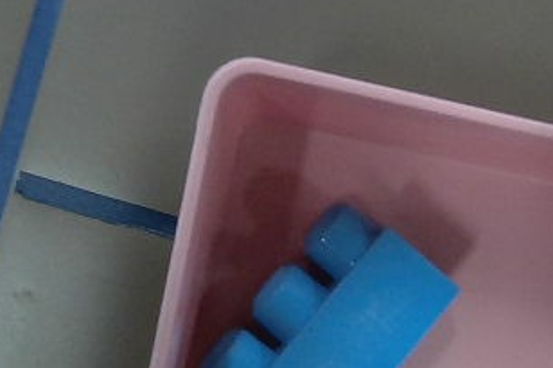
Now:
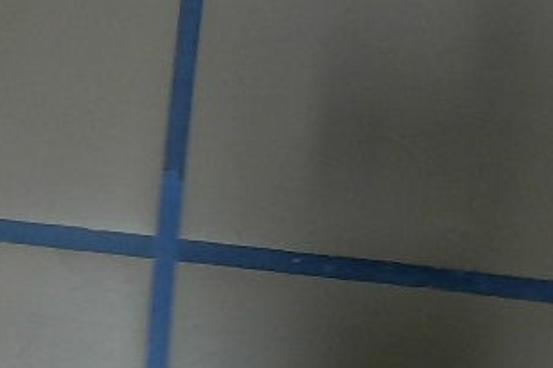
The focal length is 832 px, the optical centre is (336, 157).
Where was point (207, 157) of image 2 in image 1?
out of view
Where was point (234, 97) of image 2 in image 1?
out of view
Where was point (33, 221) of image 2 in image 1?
out of view
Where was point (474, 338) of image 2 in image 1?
out of view
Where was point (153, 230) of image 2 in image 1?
out of view
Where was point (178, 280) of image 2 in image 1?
out of view
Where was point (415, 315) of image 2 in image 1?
out of view
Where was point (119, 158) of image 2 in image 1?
out of view
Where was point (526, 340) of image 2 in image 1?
out of view
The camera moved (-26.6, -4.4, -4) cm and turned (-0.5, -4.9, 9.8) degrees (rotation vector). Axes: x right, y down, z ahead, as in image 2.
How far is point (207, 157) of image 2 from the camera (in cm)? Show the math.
In image 1: out of view, so can't triangulate
Depth by eye ~ 37.4 cm
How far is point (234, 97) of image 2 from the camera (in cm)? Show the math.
In image 1: out of view, so can't triangulate
Depth by eye ~ 37.5 cm
